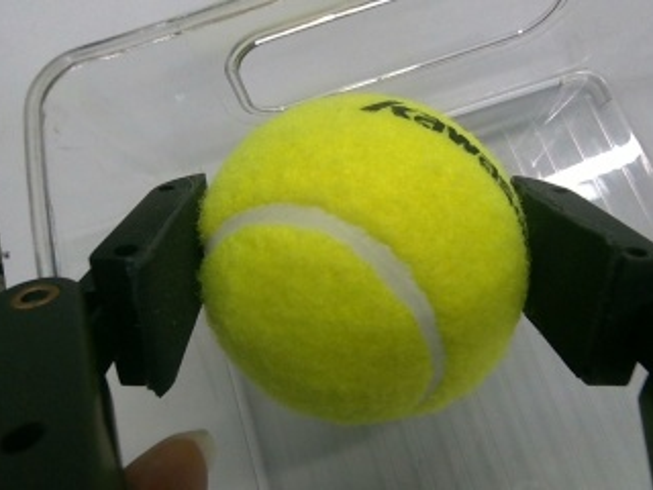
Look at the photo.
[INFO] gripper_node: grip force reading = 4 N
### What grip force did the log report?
4 N

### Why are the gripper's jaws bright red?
They aren't red; they're black.

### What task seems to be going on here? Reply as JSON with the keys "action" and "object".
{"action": "gripping", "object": "tennis ball"}

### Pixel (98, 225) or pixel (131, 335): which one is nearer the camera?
pixel (131, 335)

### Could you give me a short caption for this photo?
Tennis ball held between gripper jaws

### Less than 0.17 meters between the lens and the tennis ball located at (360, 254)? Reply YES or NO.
YES

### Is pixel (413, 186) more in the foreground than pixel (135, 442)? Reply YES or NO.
YES

